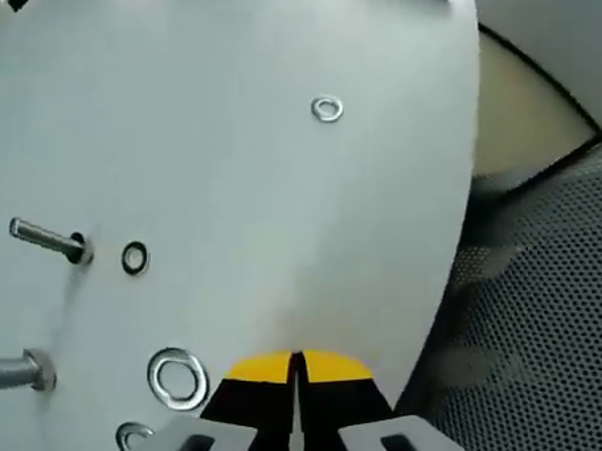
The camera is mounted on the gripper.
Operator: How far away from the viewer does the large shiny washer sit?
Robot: 123 mm
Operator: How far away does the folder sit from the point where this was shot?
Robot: I can't see the folder here.
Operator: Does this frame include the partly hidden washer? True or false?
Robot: true
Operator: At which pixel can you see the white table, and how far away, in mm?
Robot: x=248, y=169, 153 mm
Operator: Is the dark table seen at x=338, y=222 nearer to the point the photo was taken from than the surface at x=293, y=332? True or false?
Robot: I don't see a dark table.
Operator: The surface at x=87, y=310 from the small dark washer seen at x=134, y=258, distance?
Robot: 49 mm
